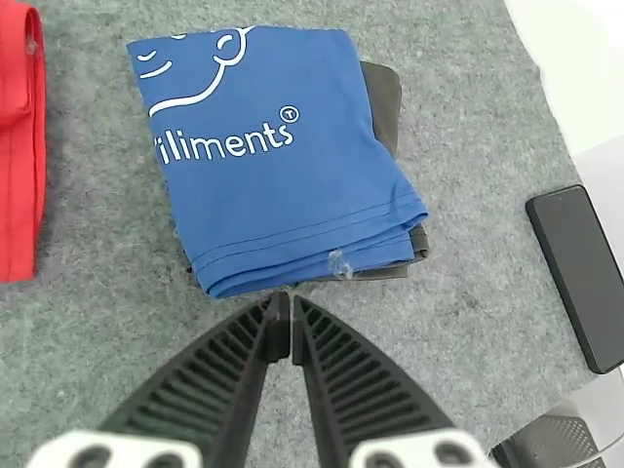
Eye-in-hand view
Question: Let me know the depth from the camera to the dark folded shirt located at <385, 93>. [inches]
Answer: 12.7 inches

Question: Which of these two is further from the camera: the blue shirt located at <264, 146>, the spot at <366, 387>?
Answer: the blue shirt located at <264, 146>

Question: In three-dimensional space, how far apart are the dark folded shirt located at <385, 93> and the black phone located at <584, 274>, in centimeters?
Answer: 25.1 centimeters

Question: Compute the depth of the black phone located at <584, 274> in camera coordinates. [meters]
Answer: 0.402 meters

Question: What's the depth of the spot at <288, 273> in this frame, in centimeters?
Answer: 24.8 centimeters

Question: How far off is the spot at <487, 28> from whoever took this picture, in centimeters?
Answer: 45.3 centimeters

